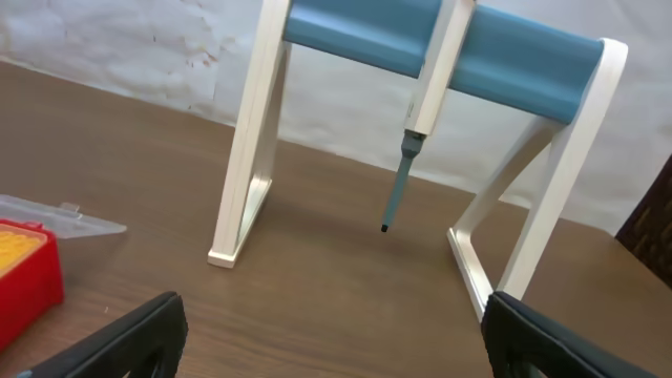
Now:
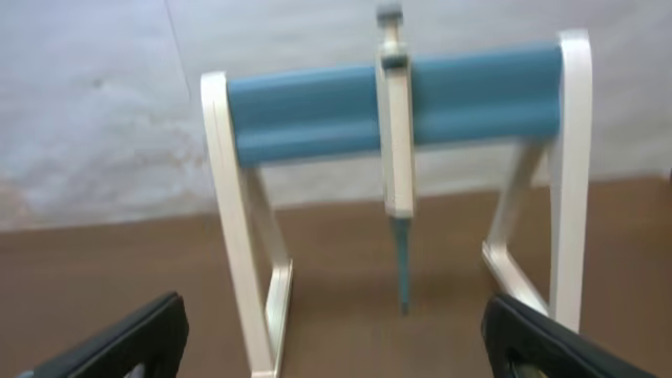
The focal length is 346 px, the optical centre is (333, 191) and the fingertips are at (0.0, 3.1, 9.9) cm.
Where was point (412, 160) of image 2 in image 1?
[445, 90]
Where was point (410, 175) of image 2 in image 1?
[439, 102]
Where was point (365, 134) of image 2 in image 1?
[412, 52]
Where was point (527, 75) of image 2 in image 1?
[567, 60]
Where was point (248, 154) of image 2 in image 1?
[296, 28]
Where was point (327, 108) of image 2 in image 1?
[386, 14]
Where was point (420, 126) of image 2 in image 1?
[461, 65]
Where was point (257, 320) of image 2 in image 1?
[239, 201]
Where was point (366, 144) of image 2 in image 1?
[407, 64]
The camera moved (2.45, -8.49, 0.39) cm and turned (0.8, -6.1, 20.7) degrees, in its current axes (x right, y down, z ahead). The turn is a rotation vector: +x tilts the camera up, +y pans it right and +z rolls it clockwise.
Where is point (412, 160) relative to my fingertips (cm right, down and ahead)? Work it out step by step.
Match in image 1: (445, 90)
Lens distortion: small
Corrected for the turn = (445, 90) rotated by (-0.8, 6.1, -20.7) degrees = (442, 51)
Parallax in y = 51 - 160 = -109 px
Pixels from centre = 51 - 191 = -140 px
Depth = (focal length · move down - pixels from centre · move ahead) / parallax = (346 · (-8.49) - (-140) · 0.39) / (-109) = (-2937.54 - (-54.6)) / (-109) = -2882.94 / (-109) = 26.4 cm
Right of the camera = (x - centre x) · depth / focal length = (412 - 333) · 26.4 / 346 = 6.0 cm
Down from the camera = (y - centre y) · depth / focal length = (160 - 191) · 26.4 / 346 = -2.4 cm
Offset = (right, down, depth) - fingertips = (6.0, -2.4, 26.4) - (0.0, 3.1, 9.9) = (6.0, -5.5, 16.5) cm
Between the fingers? no
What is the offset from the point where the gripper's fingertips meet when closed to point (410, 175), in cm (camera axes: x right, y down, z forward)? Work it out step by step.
Match in image 1: (439, 102)
Lens distortion: small
Corrected for the turn = (439, 102) rotated by (-0.8, 6.1, -20.7) degrees = (440, 65)
Parallax in y = 65 - 175 = -110 px
Pixels from centre = 65 - 191 = -126 px
Depth = (focal length · move down - pixels from centre · move ahead) / parallax = (346 · (-8.49) - (-126) · 0.39) / (-110) = (-2937.54 - (-49.14)) / (-110) = -2888.4 / (-110) = 26.3 cm
Right of the camera = (x - centre x) · depth / focal length = (410 - 333) · 26.3 / 346 = 5.9 cm
Down from the camera = (y - centre y) · depth / focal length = (175 - 191) · 26.3 / 346 = -1.2 cm
Offset = (right, down, depth) - fingertips = (5.9, -1.2, 26.3) - (0.0, 3.1, 9.9) = (5.9, -4.3, 16.4) cm
Between the fingers? no
